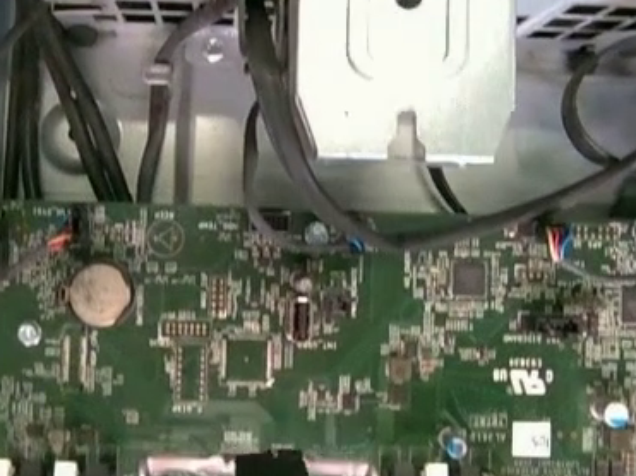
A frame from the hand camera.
**Question:** Suppose a robot drags the round battery at (102, 290) a little to the left. Relative to the image, is that toward the centre or away from the centre?
**Answer:** away from the centre

**Question:** Suppose a leash fixed at the camera lets a toy go as far as the silver bracket at most. Could the toy get to the round battery at (102, 290)?
**Answer:** no

**Question:** Which side of the round battery at (102, 290) needs a block so the silver bracket can't slide sideways into it, right or left, from the camera's view?
**Answer:** right

**Question:** If this photo were flipped upside down, would the silver bracket appear above the round battery at (102, 290)?
**Answer:** no

**Question:** In the OpenGL convention, where the camera looks down the negative z axis, which object has a z value nearer to zero, the silver bracket or the round battery at (102, 290)?
**Answer:** the silver bracket

